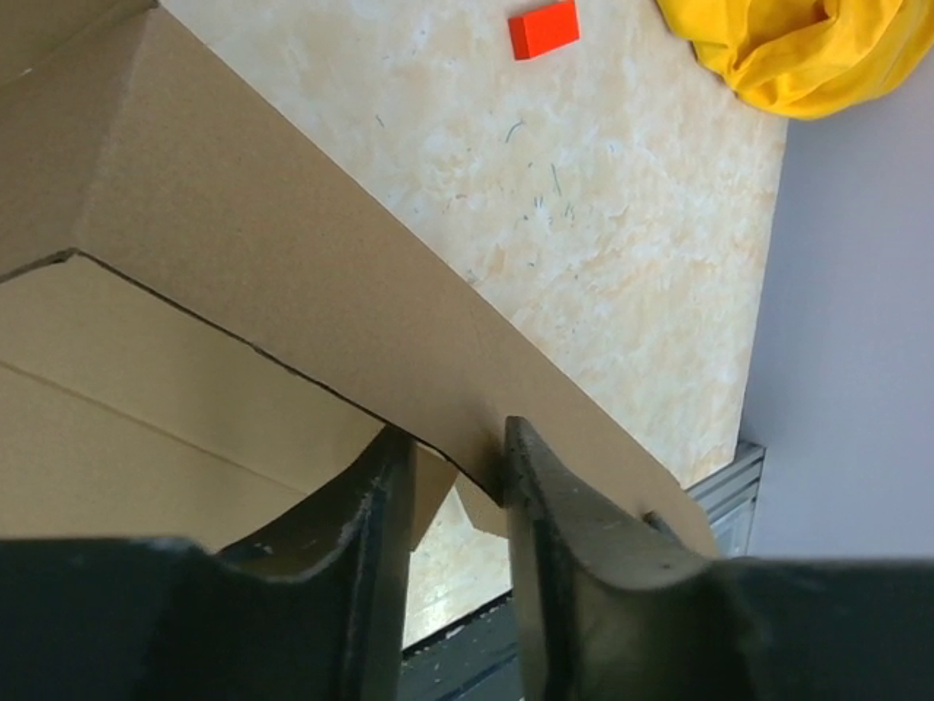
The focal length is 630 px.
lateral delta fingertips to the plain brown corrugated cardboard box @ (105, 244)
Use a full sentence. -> Relative to the jaws, the side-to-side position of the plain brown corrugated cardboard box is 1.9 inches to the left.
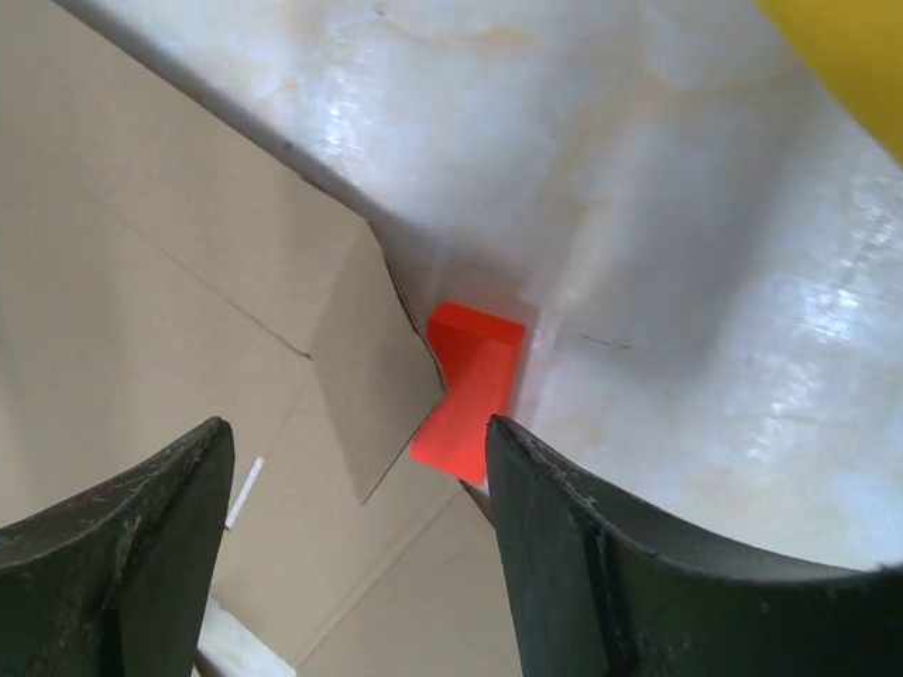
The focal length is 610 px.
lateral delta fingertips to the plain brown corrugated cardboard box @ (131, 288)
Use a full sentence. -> Relative to the jaws, the side-to-side position of the plain brown corrugated cardboard box @ (131, 288) is 3.7 inches to the left.
